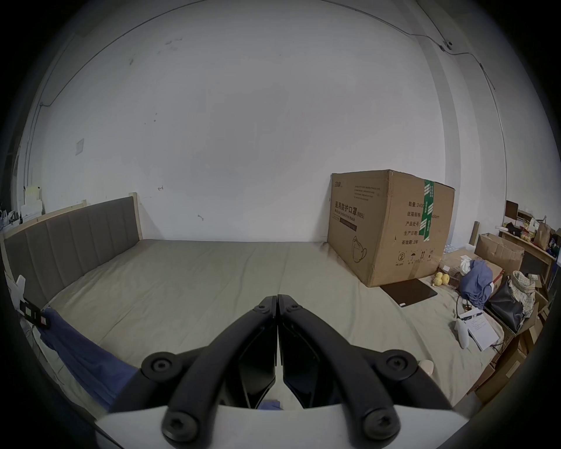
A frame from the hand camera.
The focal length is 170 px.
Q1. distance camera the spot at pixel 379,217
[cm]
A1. Approximately 58.7 cm

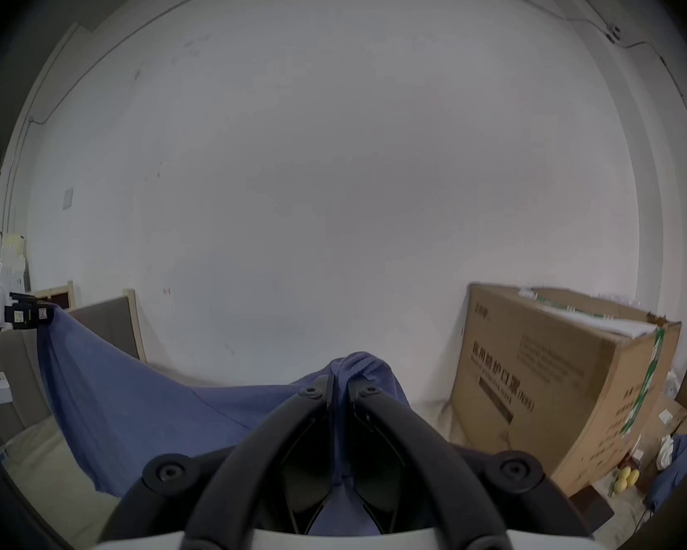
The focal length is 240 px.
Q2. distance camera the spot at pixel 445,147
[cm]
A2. Approximately 72.4 cm

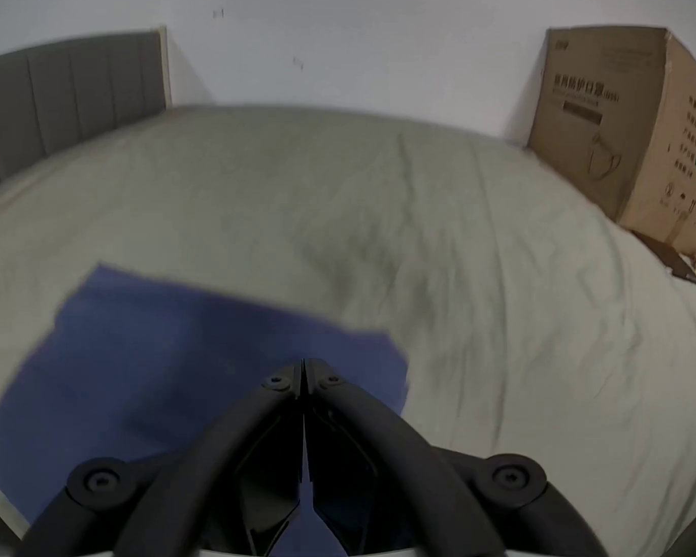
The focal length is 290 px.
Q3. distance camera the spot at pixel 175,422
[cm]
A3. Approximately 13.6 cm

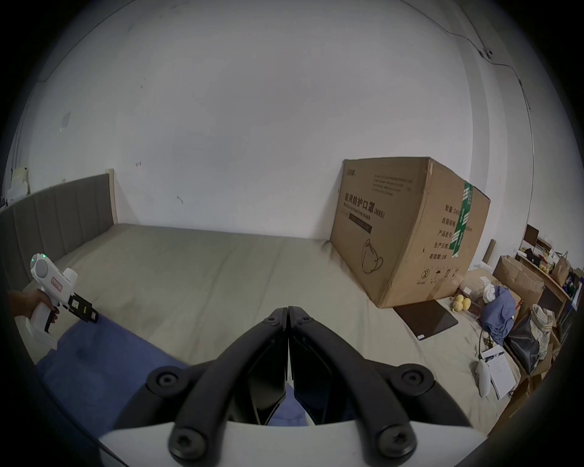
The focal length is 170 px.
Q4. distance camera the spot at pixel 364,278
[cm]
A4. Approximately 62.8 cm

